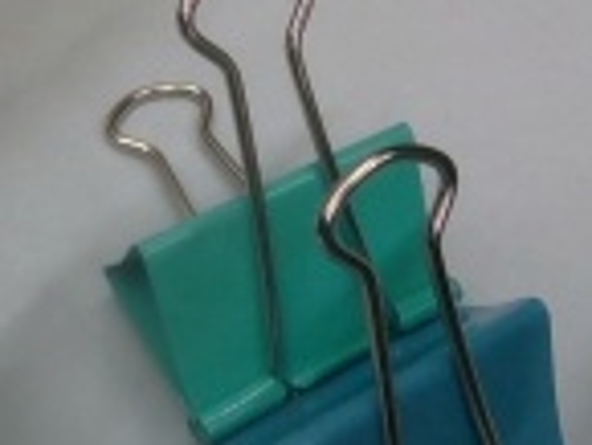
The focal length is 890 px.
**As seen in the photo, which lies farther from the camera: pixel (369, 271) or pixel (153, 100)?**
pixel (153, 100)

**Depth check: which is nearer the camera, pixel (422, 389) or pixel (251, 46)?**
pixel (422, 389)

**what depth is pixel (230, 181) at
[centimetres] Roughly is fine.**
approximately 14 centimeters

**Of the two, pixel (581, 287) and pixel (202, 332), which one is farther back?**
pixel (581, 287)

**Estimate the true distance between pixel (251, 46) and pixel (581, 287). [centimetres] Roughly is fine.**
approximately 7 centimeters

